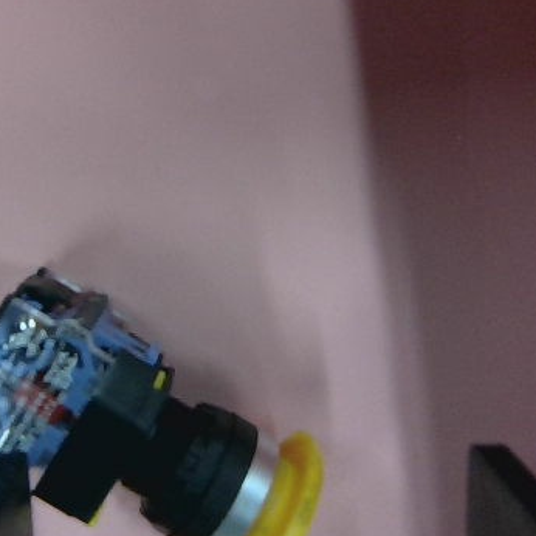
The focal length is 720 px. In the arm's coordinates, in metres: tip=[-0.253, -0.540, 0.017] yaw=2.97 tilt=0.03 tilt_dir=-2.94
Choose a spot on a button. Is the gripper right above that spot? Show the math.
Button: pixel (132, 429)
Spot straight below the gripper: (243, 465)
Offset right in the image: about -0.023 m
Offset up in the image: about 0.016 m
Image right, in the arm's axes = (cos(yaw), sin(yaw)) = (cos(2.97), sin(2.97)) = (-0.985, 0.171)
Image up, in the arm's axes = (-sin(yaw), cos(yaw)) = (-0.171, -0.985)
Move = offset right * image right + offset up * image up = -0.023 * (-0.985, 0.171) + 0.016 * (-0.171, -0.985) = (0.020, -0.020) m
Target = tip + move = (-0.253, -0.540) + (0.020, -0.020) = (-0.233, -0.560) m
Length of the move = sqrt(0.020^2 + (-0.020)^2) = 0.028 m
Lined up (within 0.02 m)? 0.028 >= 0.02, so no
